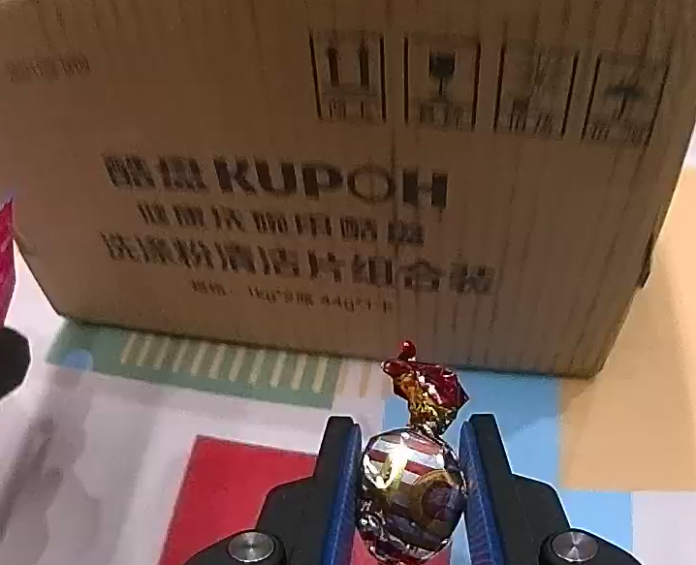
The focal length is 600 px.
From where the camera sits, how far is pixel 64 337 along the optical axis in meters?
0.251

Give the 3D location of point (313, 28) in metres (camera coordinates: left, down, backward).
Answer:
(0.009, -0.056, -0.125)

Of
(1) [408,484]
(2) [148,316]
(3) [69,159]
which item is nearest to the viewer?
(1) [408,484]

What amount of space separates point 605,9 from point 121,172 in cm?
14.0

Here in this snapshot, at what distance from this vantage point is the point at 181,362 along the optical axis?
0.778 feet

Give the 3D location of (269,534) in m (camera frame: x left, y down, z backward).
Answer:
(0.012, 0.035, -0.079)

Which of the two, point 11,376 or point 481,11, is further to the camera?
point 11,376

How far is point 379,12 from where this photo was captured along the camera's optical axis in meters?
0.119

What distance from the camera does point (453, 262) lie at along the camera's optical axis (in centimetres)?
17.4

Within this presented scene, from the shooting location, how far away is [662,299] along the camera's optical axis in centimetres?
23.4

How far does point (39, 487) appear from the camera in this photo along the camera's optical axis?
0.667ft

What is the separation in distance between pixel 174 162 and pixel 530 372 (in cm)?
14.8

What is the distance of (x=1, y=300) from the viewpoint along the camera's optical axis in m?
0.150

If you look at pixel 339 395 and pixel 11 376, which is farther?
pixel 339 395

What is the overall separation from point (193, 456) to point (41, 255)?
9.8cm

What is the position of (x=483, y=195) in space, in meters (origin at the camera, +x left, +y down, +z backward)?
(-0.035, -0.023, -0.152)

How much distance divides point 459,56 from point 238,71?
0.053 meters

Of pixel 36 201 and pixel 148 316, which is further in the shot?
pixel 148 316

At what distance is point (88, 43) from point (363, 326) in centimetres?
12.8

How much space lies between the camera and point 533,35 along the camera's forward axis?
4.54 inches

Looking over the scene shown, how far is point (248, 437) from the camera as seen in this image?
0.213 metres

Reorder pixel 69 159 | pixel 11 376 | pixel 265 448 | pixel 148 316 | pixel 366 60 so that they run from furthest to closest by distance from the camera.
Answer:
pixel 148 316, pixel 265 448, pixel 69 159, pixel 11 376, pixel 366 60

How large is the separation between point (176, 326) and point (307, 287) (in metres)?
0.067
